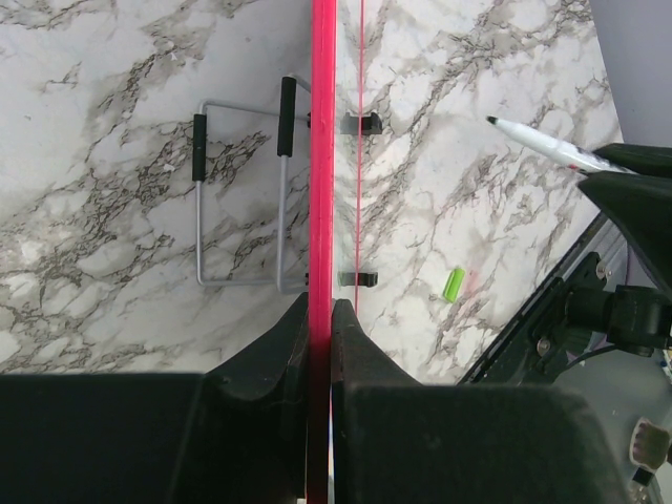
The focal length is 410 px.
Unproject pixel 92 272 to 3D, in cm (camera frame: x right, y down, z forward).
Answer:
(-18.6, 1.2, 30.8)

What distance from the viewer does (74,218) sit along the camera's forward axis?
299 mm

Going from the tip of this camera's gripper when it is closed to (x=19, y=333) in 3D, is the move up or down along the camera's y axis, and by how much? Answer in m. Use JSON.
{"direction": "down", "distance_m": 0.035}

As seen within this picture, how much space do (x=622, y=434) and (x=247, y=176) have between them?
2.738ft

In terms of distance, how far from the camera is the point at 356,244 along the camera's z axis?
1.385ft

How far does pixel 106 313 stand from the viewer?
0.315 metres

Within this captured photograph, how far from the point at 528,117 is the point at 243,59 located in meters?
0.396

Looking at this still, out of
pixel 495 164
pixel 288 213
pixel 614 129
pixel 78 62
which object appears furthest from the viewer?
pixel 614 129

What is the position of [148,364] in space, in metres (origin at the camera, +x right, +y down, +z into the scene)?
(-0.156, 0.088, 0.334)

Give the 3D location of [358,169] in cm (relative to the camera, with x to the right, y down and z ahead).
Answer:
(2.0, -8.7, 41.2)

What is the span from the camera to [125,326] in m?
0.323

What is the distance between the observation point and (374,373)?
7.9cm

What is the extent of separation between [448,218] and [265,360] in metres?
0.438

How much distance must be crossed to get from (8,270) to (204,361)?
0.157 meters

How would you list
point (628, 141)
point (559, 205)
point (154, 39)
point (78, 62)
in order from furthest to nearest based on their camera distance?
point (628, 141) > point (559, 205) > point (154, 39) > point (78, 62)

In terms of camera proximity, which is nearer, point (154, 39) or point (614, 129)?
point (154, 39)

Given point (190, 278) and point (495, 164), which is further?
point (495, 164)

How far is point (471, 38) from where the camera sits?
19.14 inches

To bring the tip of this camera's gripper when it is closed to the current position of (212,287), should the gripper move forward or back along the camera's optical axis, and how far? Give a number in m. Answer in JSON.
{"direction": "forward", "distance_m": 0.207}

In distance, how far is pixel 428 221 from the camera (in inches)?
18.74

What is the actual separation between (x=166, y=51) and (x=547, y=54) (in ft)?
1.653

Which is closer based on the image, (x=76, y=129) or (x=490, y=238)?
(x=76, y=129)

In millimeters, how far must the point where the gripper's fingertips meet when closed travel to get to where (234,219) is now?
232

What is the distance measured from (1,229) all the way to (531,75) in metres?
0.605

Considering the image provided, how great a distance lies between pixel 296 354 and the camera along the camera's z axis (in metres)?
0.090

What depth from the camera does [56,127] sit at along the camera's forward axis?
0.288 m

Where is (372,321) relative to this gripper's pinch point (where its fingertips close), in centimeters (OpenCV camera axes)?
(4.3, 5.2, 29.8)
